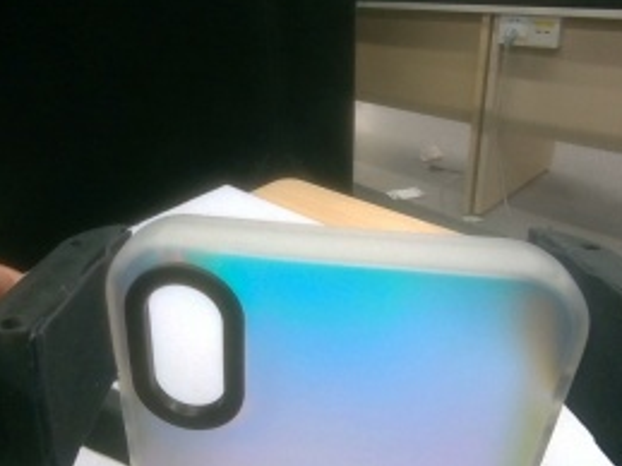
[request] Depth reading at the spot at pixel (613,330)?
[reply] It's roughly 0.09 meters from the lens.
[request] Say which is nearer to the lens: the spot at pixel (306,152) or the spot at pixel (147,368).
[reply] The spot at pixel (147,368), by the look of it.
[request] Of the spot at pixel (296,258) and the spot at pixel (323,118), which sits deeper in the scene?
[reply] I think the spot at pixel (323,118).
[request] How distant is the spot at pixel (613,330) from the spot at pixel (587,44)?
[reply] My estimate is 1.59 meters.
